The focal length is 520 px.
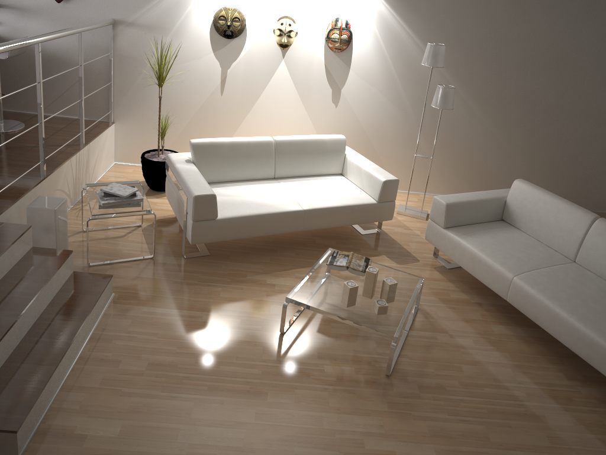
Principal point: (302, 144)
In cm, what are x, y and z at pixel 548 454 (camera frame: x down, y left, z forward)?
(153, -121, 256)

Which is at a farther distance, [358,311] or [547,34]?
[547,34]

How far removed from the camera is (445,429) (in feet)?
8.65

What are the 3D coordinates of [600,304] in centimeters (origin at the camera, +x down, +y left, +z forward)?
(98, -183, 318)

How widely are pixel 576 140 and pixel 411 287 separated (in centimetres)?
320

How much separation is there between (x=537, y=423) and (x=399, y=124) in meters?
3.18

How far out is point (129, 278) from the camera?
140 inches

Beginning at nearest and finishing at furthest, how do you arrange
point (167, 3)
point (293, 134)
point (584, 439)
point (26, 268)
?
1. point (584, 439)
2. point (26, 268)
3. point (167, 3)
4. point (293, 134)

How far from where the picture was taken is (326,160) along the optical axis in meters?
4.74

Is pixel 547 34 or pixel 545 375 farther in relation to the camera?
pixel 547 34

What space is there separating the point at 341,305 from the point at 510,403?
105 centimetres

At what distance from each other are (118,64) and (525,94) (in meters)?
4.16

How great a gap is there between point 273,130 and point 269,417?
127 inches

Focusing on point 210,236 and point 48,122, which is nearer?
point 210,236

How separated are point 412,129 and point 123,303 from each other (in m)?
3.35

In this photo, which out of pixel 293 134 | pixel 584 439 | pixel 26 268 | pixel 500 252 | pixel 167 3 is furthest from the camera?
pixel 293 134

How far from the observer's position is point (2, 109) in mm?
4802

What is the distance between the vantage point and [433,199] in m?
4.10

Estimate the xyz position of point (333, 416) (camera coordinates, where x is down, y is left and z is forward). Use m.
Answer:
(1.38, -0.15, 2.64)

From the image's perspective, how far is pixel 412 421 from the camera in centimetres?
266

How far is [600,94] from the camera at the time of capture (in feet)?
17.6

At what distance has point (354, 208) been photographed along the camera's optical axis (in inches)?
168

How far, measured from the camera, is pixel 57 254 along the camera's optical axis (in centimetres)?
321
